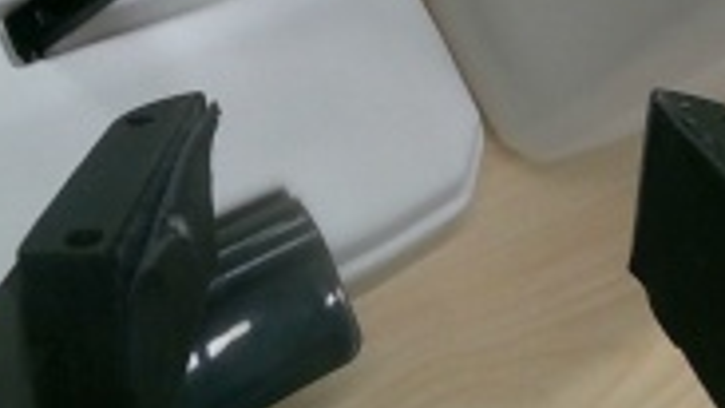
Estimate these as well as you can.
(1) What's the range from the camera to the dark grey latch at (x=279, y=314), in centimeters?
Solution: Looks like 16.6 cm.
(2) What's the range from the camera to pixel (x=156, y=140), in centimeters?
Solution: Looks like 8.9 cm.
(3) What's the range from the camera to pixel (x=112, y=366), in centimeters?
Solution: Looks like 7.2 cm.
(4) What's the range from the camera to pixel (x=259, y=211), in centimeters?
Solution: Looks like 17.5 cm.
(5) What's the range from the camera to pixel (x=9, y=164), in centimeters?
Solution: Looks like 16.7 cm.
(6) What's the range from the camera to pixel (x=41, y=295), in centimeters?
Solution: Looks like 7.1 cm.
